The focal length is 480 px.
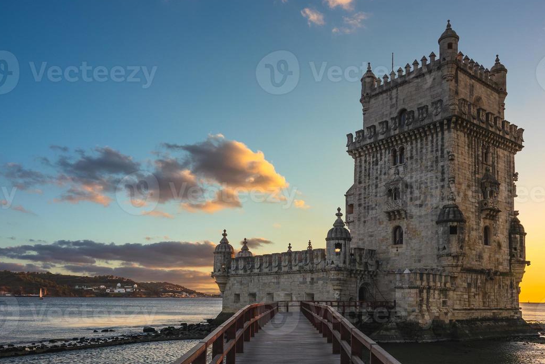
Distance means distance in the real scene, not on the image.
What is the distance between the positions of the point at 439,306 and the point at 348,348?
73.9 ft

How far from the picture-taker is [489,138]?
34.5 meters

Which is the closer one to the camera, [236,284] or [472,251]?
[472,251]

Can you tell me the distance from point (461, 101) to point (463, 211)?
7.63 m

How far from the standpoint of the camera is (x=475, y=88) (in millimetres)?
35222

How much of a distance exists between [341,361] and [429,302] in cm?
2086

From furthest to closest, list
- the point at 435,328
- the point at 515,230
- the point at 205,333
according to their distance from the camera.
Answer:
the point at 205,333 → the point at 515,230 → the point at 435,328

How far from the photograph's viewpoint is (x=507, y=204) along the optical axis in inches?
1418

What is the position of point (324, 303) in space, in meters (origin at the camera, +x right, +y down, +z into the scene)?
(3.34, 7.79, 30.09)

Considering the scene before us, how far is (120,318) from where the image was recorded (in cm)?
8013

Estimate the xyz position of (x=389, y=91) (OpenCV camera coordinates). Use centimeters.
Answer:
(936, -715, 3791)

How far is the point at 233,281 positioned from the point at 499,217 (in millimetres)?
24574

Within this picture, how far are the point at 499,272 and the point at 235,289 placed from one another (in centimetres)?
2360

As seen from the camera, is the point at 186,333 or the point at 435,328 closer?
the point at 435,328

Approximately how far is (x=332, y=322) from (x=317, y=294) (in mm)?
22339

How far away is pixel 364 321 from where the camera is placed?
3004 centimetres

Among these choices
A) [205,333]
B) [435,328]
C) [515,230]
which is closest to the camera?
[435,328]

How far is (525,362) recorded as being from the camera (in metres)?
22.9

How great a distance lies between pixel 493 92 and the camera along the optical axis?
3710 centimetres

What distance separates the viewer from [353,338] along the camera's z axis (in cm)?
852

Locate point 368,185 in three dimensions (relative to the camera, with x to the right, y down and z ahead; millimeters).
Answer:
(7656, 297, 37526)

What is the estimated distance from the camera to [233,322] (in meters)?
10.3

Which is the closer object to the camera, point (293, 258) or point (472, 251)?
point (472, 251)
